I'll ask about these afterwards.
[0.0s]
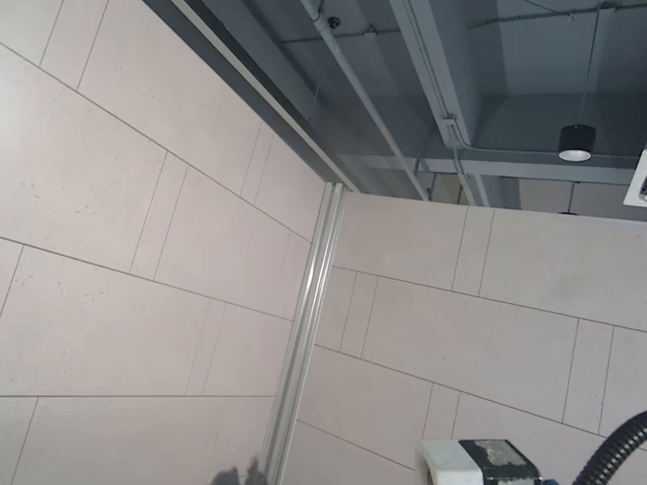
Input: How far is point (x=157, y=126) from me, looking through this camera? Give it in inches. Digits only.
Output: 17.4
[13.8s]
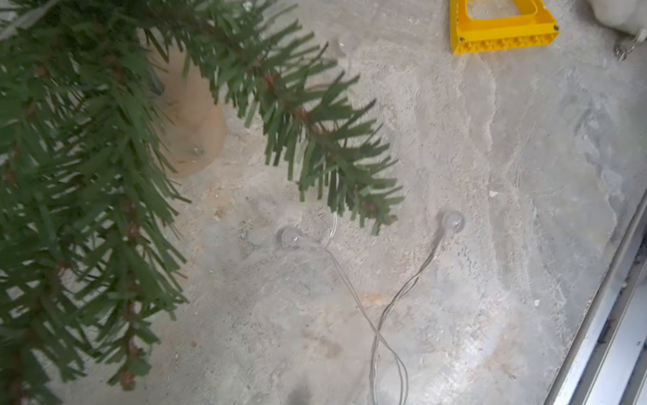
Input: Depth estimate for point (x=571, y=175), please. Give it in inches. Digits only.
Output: 12.1
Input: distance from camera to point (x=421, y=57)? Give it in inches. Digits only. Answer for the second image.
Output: 13.0
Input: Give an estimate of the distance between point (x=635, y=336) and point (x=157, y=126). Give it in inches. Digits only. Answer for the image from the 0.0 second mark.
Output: 25.3
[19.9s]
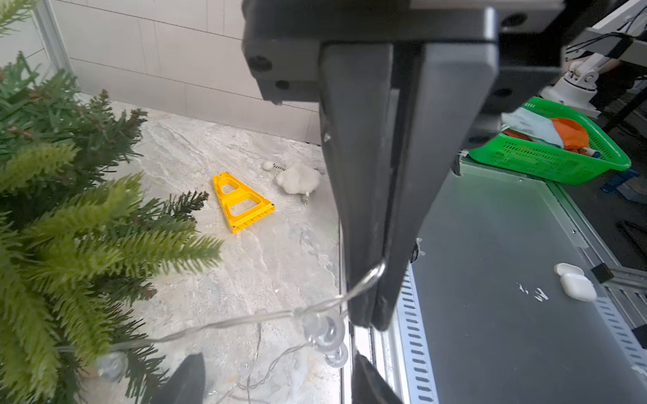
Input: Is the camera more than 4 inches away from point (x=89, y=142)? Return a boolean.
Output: True
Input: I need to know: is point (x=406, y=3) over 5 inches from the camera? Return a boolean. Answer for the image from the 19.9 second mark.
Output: False
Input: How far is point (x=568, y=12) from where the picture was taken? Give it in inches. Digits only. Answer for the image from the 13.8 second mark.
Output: 14.2
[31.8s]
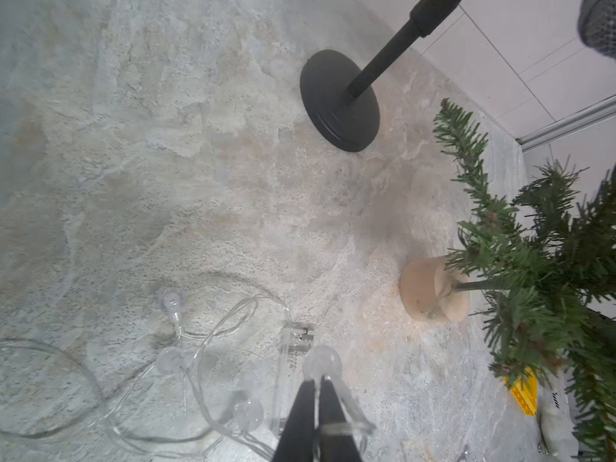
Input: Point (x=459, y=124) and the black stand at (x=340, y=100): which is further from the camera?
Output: black stand at (x=340, y=100)
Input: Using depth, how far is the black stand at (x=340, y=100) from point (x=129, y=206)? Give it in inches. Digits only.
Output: 9.2
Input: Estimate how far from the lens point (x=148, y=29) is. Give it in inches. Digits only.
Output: 8.6
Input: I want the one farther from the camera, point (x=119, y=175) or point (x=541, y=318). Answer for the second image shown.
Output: point (x=541, y=318)
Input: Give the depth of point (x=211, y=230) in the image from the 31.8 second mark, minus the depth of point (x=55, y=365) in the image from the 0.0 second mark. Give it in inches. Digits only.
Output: -6.9
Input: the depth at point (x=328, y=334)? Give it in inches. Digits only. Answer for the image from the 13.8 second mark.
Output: 10.1
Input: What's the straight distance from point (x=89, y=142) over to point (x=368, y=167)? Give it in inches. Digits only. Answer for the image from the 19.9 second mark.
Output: 7.2
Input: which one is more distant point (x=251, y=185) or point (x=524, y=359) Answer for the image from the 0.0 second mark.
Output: point (x=524, y=359)
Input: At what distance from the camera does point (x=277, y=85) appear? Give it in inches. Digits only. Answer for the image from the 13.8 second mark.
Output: 4.6
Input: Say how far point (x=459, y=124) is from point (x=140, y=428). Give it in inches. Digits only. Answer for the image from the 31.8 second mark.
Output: 11.3
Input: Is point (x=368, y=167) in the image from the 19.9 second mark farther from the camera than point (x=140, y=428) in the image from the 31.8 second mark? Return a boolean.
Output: False
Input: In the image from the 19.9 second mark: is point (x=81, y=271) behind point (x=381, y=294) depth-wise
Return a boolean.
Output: True
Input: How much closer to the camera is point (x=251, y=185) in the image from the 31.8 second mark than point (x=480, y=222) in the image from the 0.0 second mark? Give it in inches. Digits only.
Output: 21.3
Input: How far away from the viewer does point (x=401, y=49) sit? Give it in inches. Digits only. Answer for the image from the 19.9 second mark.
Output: 3.5
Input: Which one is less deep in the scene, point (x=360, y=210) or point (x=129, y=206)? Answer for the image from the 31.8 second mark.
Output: point (x=129, y=206)
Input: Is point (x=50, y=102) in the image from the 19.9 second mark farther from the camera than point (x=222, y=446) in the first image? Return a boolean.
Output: False
